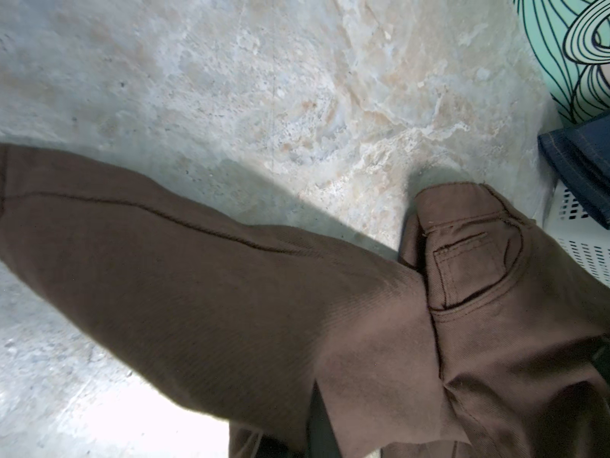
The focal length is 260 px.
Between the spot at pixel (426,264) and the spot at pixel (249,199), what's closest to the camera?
spot at pixel (249,199)
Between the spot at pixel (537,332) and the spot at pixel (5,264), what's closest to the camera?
spot at pixel (5,264)
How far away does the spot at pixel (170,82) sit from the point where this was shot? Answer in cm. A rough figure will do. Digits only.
13
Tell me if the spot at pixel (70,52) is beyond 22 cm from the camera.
no
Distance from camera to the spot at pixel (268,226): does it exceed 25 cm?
no
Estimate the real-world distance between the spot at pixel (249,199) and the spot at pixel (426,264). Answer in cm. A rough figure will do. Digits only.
16
